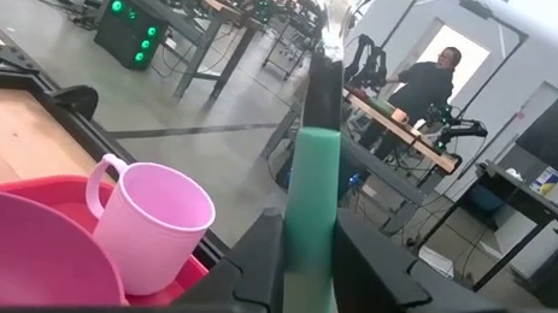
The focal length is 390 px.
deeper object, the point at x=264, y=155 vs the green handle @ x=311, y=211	the point at x=264, y=155
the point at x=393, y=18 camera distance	3.66 metres
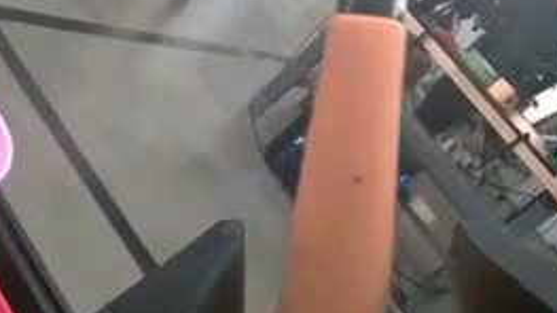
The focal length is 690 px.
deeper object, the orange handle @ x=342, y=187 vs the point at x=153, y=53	the point at x=153, y=53
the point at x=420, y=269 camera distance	3.31 metres
